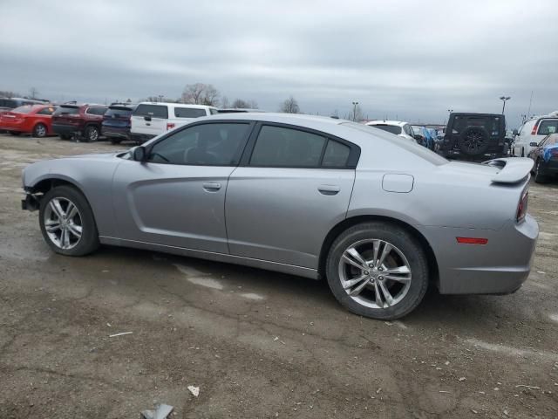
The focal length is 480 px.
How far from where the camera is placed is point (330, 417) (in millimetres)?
2455

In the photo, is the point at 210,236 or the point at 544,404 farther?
the point at 210,236

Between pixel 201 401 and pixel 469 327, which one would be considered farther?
pixel 469 327

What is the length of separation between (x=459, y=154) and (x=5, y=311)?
13114 mm

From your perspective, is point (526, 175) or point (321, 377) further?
point (526, 175)

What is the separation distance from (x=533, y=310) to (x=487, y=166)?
1271 millimetres

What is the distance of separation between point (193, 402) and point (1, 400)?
3.20ft

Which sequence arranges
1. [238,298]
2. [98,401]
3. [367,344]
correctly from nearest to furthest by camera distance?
[98,401]
[367,344]
[238,298]

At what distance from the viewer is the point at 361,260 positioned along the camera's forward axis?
3.56 meters

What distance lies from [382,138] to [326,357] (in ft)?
5.79

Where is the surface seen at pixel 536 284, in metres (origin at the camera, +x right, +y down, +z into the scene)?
(2.49, 0.72, 4.59)

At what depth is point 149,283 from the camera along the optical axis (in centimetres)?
412

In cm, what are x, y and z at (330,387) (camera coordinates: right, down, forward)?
(29, 101, 272)

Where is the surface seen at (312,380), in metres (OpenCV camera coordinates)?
(0.20, 1.00, 2.78)

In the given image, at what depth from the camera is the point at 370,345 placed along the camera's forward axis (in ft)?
10.6

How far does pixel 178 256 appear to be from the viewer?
4891 millimetres

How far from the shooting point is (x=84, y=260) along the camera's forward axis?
4.58 meters

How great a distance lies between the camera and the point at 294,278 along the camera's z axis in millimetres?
4445

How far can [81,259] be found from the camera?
460 centimetres

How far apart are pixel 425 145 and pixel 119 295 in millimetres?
19206

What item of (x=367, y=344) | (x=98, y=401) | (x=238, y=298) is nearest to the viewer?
(x=98, y=401)

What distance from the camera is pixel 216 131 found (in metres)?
4.21

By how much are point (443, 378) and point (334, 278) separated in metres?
1.09
